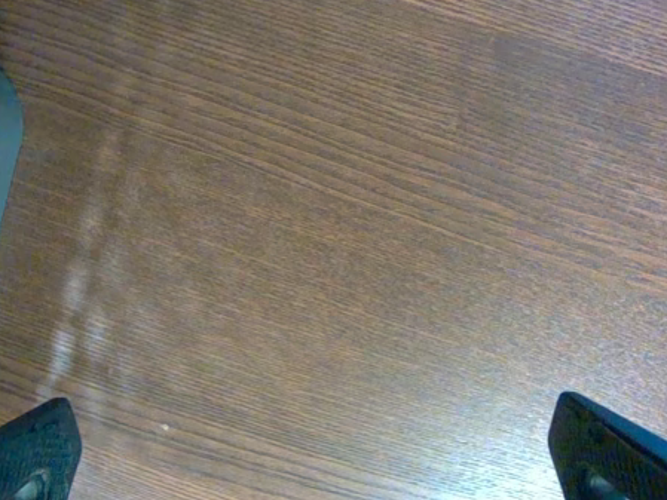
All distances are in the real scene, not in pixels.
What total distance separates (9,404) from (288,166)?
8.36 inches

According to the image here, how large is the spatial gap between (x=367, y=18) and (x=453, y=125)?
7.2 cm

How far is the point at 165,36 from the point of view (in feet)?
0.839

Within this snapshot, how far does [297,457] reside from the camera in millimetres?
266

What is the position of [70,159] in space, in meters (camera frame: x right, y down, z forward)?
(-0.146, -0.050, 0.261)

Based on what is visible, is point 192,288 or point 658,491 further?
point 192,288

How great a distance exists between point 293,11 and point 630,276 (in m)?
0.224

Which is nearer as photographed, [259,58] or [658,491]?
[658,491]

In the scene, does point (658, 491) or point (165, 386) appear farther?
point (165, 386)

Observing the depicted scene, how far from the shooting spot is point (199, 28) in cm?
25.5

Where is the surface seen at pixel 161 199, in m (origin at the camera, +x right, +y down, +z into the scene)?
(-0.094, -0.028, 0.261)

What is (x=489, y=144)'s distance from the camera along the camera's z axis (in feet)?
0.828

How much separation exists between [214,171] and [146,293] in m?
0.078

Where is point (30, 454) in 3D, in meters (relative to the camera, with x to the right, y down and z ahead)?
(-0.051, 0.034, 0.078)

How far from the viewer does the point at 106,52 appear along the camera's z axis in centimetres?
25.7

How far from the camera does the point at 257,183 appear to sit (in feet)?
0.847

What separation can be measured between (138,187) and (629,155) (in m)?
0.258

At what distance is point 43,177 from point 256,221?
123mm

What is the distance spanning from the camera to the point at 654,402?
0.256 metres

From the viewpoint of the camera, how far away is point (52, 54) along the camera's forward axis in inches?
10.18

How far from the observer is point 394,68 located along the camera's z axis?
252 mm
